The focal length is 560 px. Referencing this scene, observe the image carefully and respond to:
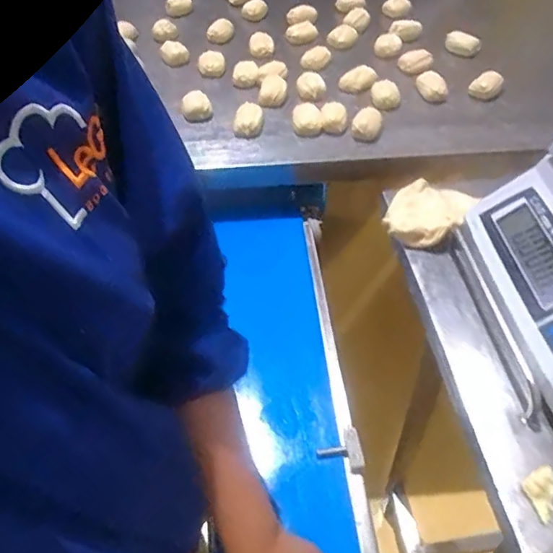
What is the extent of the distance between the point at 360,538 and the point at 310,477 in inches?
3.29

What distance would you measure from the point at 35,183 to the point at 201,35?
97.4 cm

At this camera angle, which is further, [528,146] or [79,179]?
[528,146]

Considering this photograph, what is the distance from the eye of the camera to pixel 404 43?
3.448 feet

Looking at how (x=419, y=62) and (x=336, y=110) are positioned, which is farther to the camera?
(x=419, y=62)

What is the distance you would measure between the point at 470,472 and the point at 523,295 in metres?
0.807

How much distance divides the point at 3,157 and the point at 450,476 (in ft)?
3.830

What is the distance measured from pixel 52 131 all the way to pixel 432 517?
141.2 centimetres

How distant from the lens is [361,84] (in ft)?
3.157

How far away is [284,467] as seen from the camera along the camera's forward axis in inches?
25.69

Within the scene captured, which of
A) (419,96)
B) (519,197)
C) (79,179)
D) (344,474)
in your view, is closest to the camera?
(79,179)

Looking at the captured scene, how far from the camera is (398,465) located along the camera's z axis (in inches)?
48.16

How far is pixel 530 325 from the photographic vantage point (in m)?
0.483

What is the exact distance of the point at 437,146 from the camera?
83.5cm

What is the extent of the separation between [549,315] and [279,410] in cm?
33.9

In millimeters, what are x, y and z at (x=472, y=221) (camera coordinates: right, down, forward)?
(202, -56, 575)

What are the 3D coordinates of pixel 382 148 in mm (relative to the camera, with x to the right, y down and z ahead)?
(165, -198, 862)

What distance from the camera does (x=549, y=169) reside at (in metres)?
0.532

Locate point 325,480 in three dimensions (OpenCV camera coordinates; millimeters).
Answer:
(56, 233, 637)

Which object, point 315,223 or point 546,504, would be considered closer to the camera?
point 546,504

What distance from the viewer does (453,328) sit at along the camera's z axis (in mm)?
541

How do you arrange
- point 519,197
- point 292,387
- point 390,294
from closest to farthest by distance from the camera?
point 519,197 < point 292,387 < point 390,294

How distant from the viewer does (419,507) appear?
1418mm
